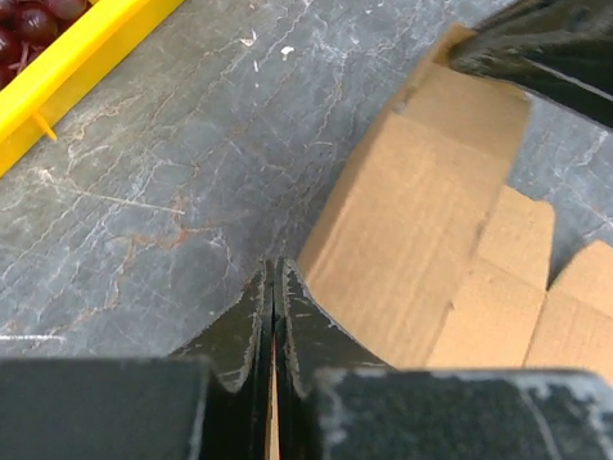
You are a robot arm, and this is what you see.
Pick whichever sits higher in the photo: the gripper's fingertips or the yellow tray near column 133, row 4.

the yellow tray near column 133, row 4

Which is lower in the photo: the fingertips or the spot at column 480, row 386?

the spot at column 480, row 386

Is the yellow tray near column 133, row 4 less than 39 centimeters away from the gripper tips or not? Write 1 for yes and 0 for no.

1

